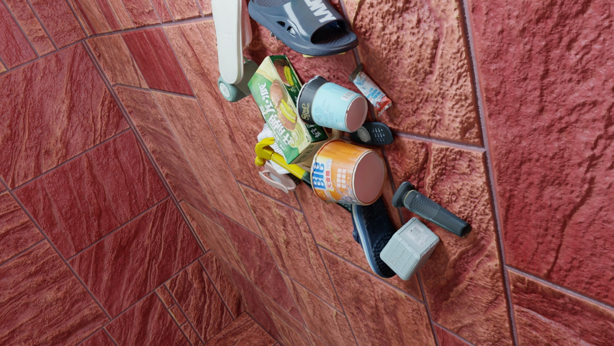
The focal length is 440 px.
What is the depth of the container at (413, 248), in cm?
100.7
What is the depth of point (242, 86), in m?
1.145
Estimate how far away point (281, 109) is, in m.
1.015
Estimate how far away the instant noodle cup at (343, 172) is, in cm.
98.2
